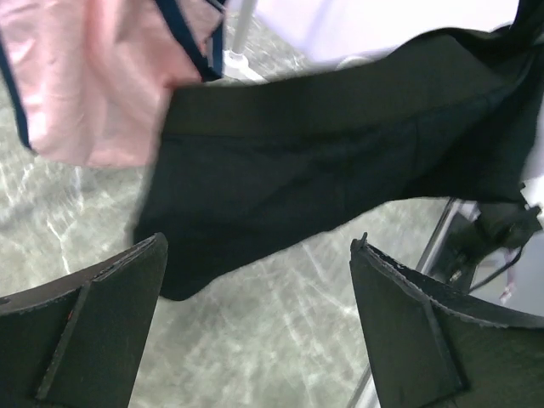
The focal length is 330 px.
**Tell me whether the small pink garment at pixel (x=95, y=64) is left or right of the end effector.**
left

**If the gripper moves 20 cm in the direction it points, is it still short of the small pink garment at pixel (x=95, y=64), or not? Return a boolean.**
false

